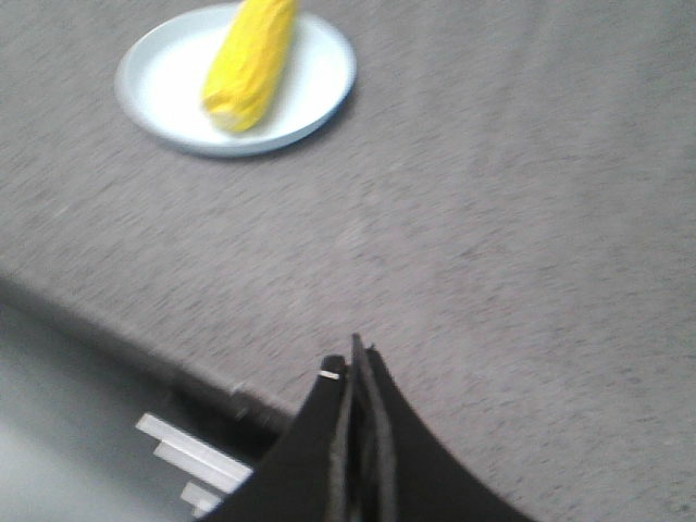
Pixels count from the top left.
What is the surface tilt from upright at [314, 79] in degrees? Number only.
80

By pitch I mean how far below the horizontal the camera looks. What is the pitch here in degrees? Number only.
54

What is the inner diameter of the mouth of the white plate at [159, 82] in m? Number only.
0.179

